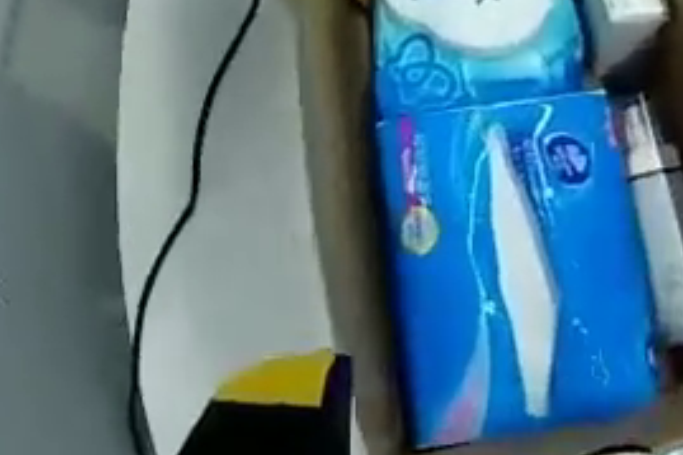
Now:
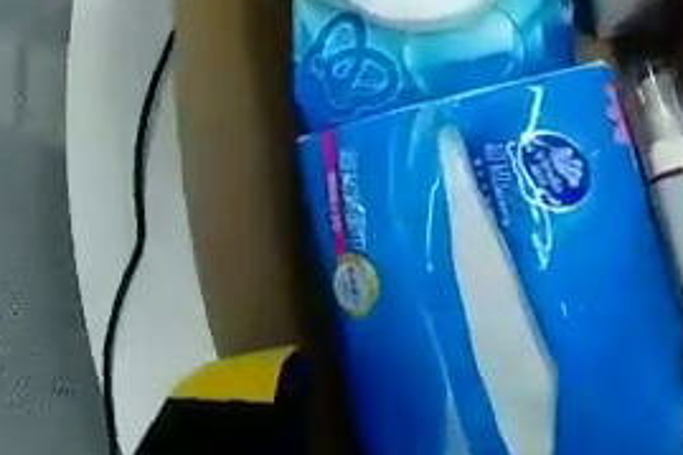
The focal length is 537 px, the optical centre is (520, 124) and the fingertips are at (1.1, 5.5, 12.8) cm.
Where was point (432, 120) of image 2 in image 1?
[482, 119]
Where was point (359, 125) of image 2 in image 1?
[425, 117]
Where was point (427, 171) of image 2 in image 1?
[476, 153]
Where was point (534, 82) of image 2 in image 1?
[552, 100]
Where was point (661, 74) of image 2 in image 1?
[641, 104]
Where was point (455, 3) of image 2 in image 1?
[504, 39]
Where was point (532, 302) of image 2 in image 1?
[547, 251]
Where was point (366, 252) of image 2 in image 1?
[431, 207]
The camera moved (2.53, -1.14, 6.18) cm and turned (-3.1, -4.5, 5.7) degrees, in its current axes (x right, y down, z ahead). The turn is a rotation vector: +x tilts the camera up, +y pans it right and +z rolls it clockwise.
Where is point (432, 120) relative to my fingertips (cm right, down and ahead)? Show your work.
Same point in image 1: (482, 119)
Lens distortion: small
With the camera's turn undone = (482, 119) rotated by (3.1, 4.5, -5.7) degrees = (522, 92)
Parallax in x = 522 - 432 = 90 px
Pixels from centre = 522 - 520 = 2 px
Depth = (focal length * move right - pixels from centre * move ahead) / parallax = (537 * 2.53 - 2 * 6.18) / 90 = (1358.61 - 12.36) / 90 = 1346.25 / 90 = 15.0 cm
Right of the camera = (x - centre x) * depth / focal length = (432 - 520) * 15.0 / 537 = -2.5 cm
Down from the camera = (y - centre y) * depth / focal length = (120 - 124) * 15.0 / 537 = -0.1 cm
From the fingertips = (right, down, depth) - fingertips = (-2.5, -0.1, 15.0) - (1.1, 5.5, 12.8) = (-3.6, -5.6, 2.2) cm
If I closed now, would that point be between the fingertips? no
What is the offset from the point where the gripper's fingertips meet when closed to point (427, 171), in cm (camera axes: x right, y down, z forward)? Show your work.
Same point in image 1: (476, 153)
Lens distortion: small
With the camera's turn undone = (476, 153) rotated by (3.1, 4.5, -5.7) degrees = (520, 126)
Parallax in x = 520 - 427 = 93 px
Pixels from centre = 520 - 520 = 0 px
Depth = (focal length * move right - pixels from centre * move ahead) / parallax = (537 * 2.53 - 0 * 6.18) / 93 = (1358.61 - 0) / 93 = 1358.61 / 93 = 14.6 cm
Right of the camera = (x - centre x) * depth / focal length = (427 - 520) * 14.6 / 537 = -2.5 cm
Down from the camera = (y - centre y) * depth / focal length = (171 - 124) * 14.6 / 537 = 1.3 cm
From the fingertips = (right, down, depth) - fingertips = (-2.5, 1.3, 14.6) - (1.1, 5.5, 12.8) = (-3.6, -4.2, 1.8) cm
If I closed now, would that point be between the fingertips? no
